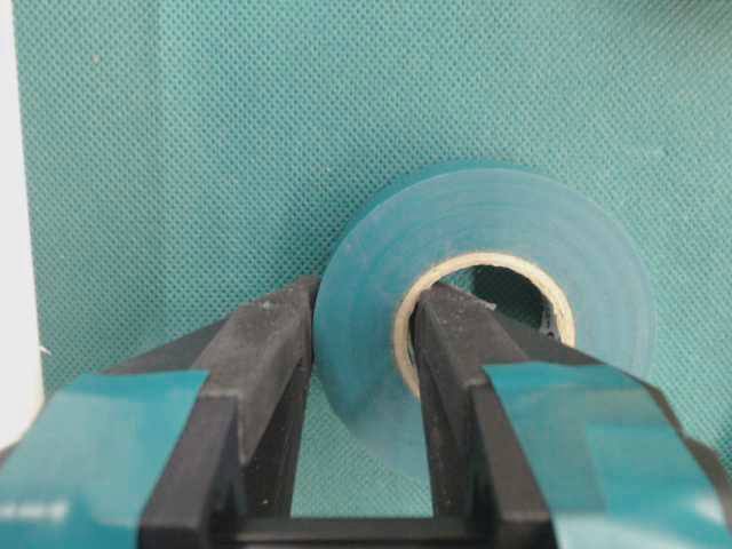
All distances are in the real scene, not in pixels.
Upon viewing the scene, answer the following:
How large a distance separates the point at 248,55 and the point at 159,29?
18 millimetres

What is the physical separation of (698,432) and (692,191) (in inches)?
2.29

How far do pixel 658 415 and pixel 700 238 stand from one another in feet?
0.313

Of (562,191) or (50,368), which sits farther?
(50,368)

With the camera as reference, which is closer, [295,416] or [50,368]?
[295,416]

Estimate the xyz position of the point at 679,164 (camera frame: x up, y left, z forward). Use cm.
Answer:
(2.2, -6.8, 15.2)

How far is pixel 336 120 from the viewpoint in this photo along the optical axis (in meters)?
0.149

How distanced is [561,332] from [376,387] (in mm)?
37

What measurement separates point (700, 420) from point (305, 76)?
119mm

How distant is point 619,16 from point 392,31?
45 millimetres

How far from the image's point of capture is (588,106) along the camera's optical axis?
149 millimetres

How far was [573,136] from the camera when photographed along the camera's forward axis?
0.151 m

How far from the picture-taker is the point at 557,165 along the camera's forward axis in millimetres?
152

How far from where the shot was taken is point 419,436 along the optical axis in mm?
146

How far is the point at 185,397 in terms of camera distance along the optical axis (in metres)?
0.079

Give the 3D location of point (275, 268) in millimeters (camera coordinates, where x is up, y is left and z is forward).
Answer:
(0, 17, 158)

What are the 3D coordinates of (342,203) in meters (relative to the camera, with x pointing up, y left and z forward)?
(0.014, 0.002, 0.154)

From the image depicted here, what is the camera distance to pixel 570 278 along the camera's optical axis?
135 mm

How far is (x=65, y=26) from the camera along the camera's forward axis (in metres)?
0.144

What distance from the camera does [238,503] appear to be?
0.262 feet

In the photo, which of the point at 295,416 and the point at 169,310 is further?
the point at 169,310
